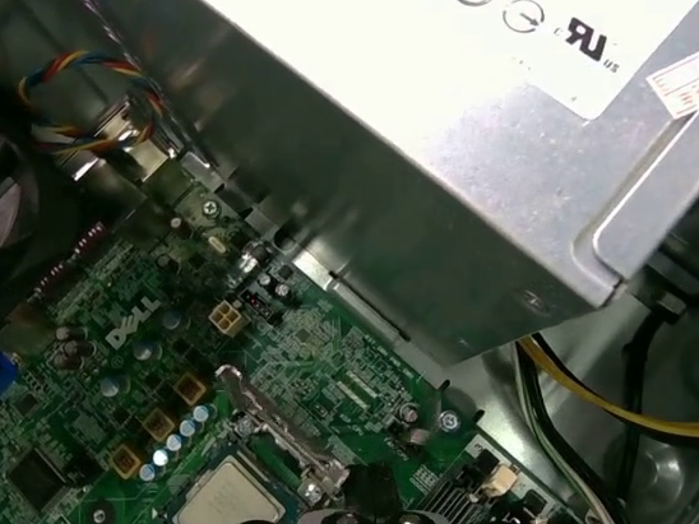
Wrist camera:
> Out of the surface at (x=198, y=430) and the surface at (x=166, y=28), which one is the farther away?
The surface at (x=198, y=430)
> Out of the surface at (x=677, y=370) and the surface at (x=382, y=217), which one is the farther away?
The surface at (x=677, y=370)
> From where this photo was taken, how far away is the surface at (x=658, y=390) (meters)?
0.203m
> Give me the range from the camera to the surface at (x=51, y=446). (Unit: meters)
0.199m
